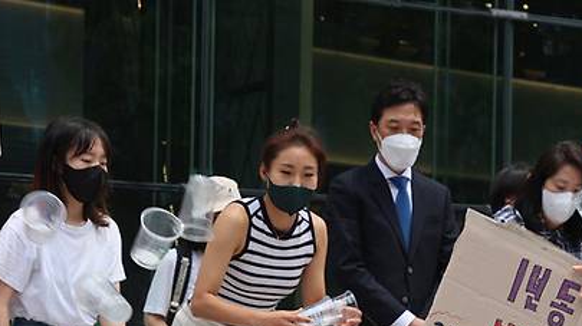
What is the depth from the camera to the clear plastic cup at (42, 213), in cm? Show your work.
Edges: (42, 190), (42, 243)
True size across the view: about 18.2 cm
Size in the image = 243 - 190 = 53 px
Focal length: about 1390 px
Depth = focal length * true size / size in the image = 1390 * 18.2 / 53 = 477.3 cm
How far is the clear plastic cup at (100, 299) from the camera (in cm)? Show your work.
Edges: (75, 288), (132, 309)
True size across the view: about 21.1 cm
Size in the image = sqrt((132 - 75)^2 + (309 - 288)^2) = 61 px
Depth = focal length * true size / size in the image = 1390 * 21.1 / 61 = 480.8 cm
